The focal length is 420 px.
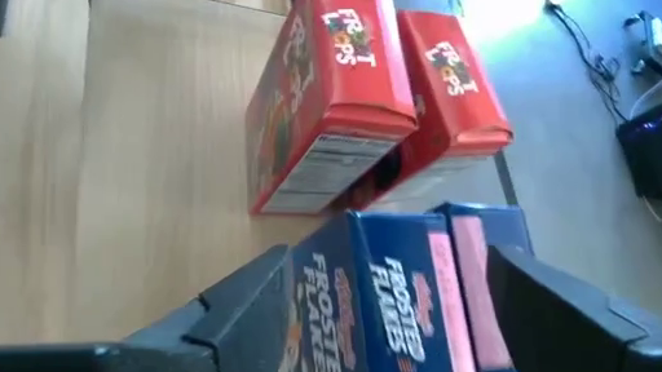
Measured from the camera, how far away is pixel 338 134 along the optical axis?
0.559 feet

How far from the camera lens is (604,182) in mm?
2131

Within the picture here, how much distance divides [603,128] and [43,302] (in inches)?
106.59

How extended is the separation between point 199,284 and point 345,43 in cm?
14.8

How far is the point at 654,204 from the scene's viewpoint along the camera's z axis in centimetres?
226.6

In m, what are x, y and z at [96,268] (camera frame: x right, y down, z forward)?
(-0.115, 0.040, 0.214)

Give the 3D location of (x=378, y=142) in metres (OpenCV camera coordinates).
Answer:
(0.021, -0.019, 0.181)

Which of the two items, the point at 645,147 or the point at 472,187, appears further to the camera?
the point at 645,147

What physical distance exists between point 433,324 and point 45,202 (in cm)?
33.7

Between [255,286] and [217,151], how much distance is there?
7.68 inches

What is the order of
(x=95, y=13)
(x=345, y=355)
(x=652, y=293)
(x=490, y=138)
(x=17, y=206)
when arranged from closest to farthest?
(x=345, y=355)
(x=490, y=138)
(x=95, y=13)
(x=17, y=206)
(x=652, y=293)

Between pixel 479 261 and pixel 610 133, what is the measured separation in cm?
270.7

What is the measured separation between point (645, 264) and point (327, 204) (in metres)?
2.414

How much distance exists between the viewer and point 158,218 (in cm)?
23.4

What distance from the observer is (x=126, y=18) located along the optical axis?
0.883ft

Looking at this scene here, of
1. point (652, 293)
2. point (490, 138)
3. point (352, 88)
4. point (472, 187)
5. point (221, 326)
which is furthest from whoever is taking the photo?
point (652, 293)

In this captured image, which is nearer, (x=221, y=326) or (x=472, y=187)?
(x=221, y=326)

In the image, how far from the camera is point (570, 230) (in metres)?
1.874

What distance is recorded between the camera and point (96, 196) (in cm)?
22.6

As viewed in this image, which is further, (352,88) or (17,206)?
(17,206)

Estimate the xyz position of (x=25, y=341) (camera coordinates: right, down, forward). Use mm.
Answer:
(-216, 110, 310)

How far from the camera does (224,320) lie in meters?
0.067

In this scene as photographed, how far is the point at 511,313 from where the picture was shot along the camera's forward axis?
0.089m
